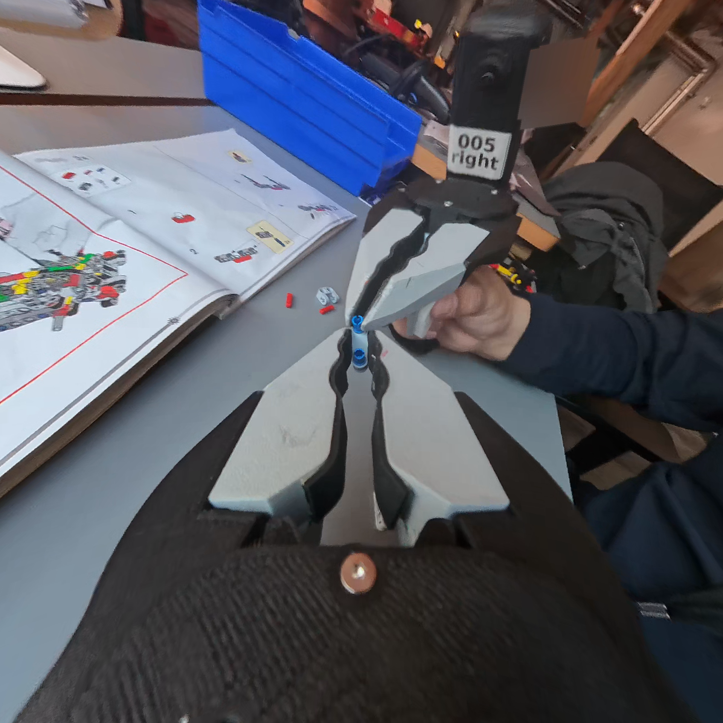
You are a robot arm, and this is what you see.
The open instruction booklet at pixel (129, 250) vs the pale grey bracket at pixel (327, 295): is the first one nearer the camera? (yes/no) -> yes
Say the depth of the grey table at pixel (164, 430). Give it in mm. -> 158 millimeters
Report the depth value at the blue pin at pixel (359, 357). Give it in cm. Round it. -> 14 centimeters
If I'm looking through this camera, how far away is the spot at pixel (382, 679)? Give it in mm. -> 40 millimeters
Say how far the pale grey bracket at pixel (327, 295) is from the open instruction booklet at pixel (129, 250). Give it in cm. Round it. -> 14 centimeters
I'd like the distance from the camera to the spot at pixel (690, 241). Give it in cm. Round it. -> 426 centimeters
